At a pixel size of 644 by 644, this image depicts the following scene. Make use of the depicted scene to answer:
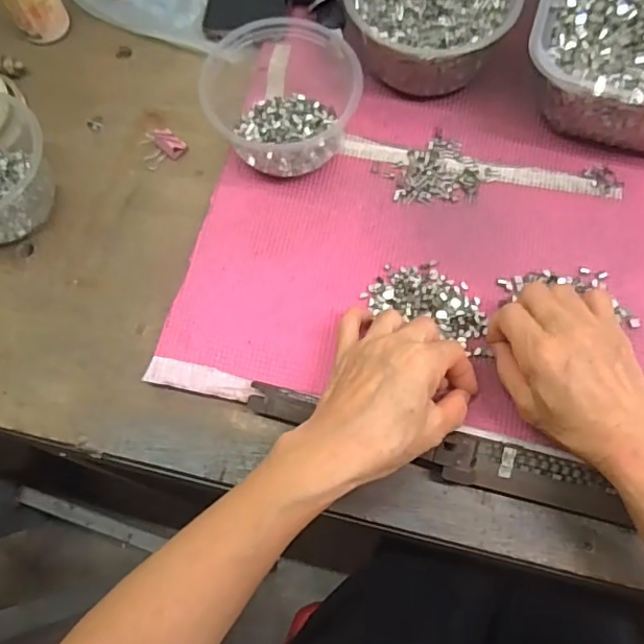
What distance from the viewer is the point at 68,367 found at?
44.4 centimetres

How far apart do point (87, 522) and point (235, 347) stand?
2.078 ft

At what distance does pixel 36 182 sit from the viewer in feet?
1.606

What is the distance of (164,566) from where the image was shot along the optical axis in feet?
1.033

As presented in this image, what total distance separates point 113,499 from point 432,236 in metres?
0.874

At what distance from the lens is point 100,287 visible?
18.50 inches

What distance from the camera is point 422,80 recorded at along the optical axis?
0.486 metres

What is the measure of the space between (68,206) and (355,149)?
237mm

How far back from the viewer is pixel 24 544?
1036mm

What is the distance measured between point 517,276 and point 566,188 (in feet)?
0.299

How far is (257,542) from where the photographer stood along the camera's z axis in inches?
12.08

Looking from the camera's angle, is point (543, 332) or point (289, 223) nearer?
point (543, 332)

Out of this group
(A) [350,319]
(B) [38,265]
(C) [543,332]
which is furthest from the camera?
(B) [38,265]

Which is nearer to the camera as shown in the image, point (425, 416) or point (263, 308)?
point (425, 416)

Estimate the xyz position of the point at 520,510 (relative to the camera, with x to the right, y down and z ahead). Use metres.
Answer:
(0.136, 0.130, 0.378)

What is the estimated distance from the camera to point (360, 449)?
12.54 inches

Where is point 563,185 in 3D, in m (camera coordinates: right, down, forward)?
(0.193, -0.107, 0.470)

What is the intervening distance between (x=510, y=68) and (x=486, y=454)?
0.323 metres

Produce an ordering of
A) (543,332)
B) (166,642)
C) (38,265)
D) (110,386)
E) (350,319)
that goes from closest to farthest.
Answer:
(166,642)
(543,332)
(350,319)
(110,386)
(38,265)

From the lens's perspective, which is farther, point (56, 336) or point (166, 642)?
point (56, 336)

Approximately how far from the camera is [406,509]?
1.276 ft

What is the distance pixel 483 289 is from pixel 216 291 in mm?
201

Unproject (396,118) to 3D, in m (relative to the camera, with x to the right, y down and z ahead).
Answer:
(0.063, -0.165, 0.504)
